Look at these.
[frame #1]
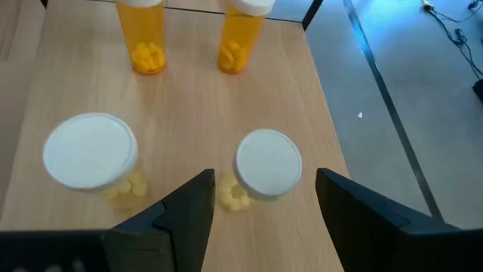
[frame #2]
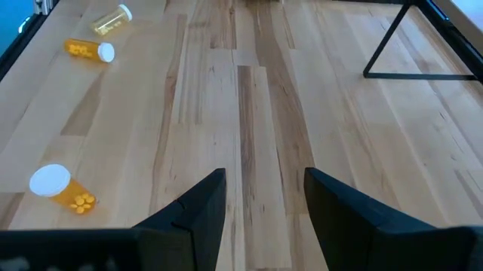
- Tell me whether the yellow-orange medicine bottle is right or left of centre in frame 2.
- Left
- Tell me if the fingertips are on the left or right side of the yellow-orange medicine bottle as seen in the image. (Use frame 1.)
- Right
